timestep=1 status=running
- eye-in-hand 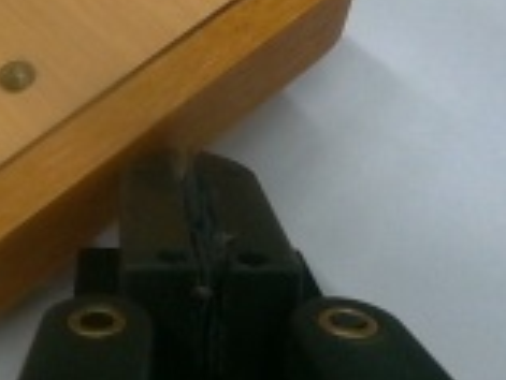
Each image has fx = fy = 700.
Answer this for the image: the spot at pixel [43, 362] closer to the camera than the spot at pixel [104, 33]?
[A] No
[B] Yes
B
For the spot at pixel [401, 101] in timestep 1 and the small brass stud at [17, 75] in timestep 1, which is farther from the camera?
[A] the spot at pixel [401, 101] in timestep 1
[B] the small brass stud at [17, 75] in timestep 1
A
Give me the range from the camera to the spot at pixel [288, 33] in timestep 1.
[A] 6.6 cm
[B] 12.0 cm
B
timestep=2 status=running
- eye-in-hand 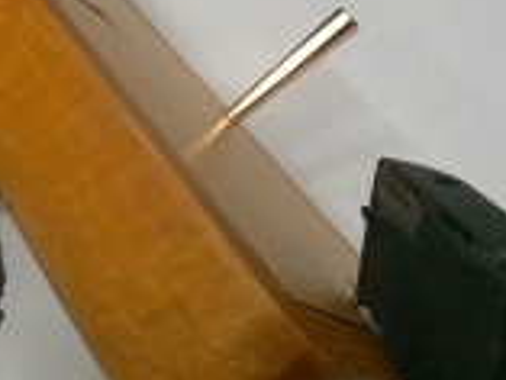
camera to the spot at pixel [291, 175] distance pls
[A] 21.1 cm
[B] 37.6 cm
A
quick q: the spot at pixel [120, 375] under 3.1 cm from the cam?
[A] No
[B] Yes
A
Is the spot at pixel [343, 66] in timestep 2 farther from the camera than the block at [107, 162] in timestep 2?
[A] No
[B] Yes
B
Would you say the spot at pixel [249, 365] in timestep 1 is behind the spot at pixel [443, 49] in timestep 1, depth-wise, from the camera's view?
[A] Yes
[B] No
B
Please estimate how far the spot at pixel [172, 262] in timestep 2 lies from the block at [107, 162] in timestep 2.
1.4 cm
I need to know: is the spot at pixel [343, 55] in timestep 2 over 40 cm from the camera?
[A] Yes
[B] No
B
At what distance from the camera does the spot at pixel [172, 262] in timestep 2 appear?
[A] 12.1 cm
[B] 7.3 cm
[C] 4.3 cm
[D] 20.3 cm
B
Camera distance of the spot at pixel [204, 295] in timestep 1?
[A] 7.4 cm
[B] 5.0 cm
A
